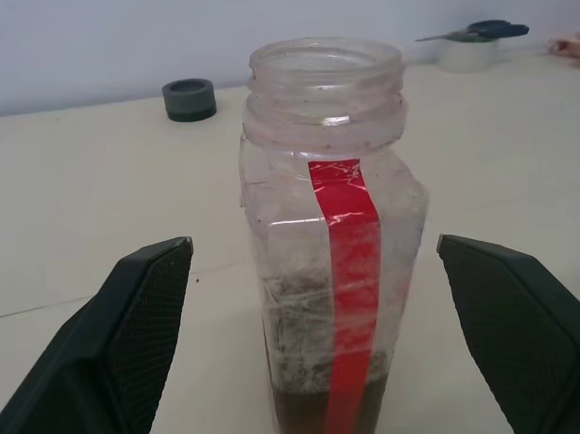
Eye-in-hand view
(1) Okay, the spot at pixel (x=539, y=333) versus the spot at pixel (x=328, y=342): which one's closer to the camera?
Solution: That's the spot at pixel (x=539, y=333).
(2) The spot at pixel (x=158, y=312) further away than the spot at pixel (x=178, y=101)? Reply YES or NO.
Solution: NO
(3) Say which is more distant from the camera: the spot at pixel (x=192, y=120) or the spot at pixel (x=149, y=248).
Solution: It would be the spot at pixel (x=192, y=120).
(4) depth of the spot at pixel (x=555, y=284)
Solution: The depth is 2.7 in.
(5) Straight-line distance, the spot at pixel (x=149, y=248) to the spot at pixel (x=328, y=342)?
Solution: Best guess: 2.1 in.
